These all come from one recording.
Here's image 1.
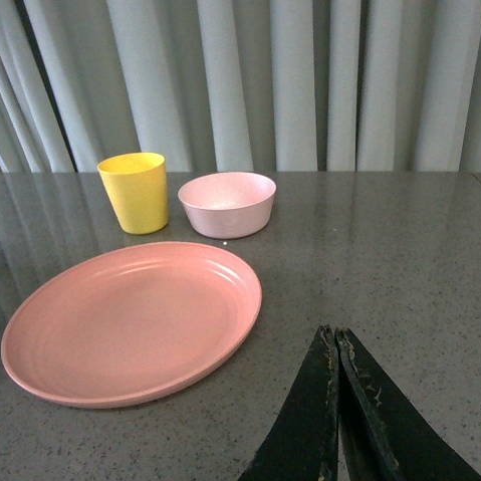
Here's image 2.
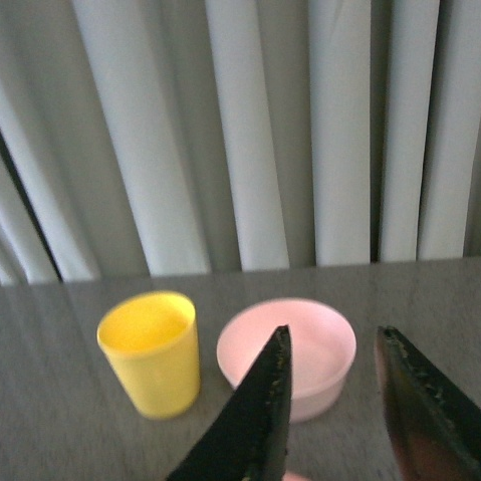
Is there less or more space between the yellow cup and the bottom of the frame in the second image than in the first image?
Less

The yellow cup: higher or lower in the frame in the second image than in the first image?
Lower

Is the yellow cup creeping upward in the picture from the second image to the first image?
Yes

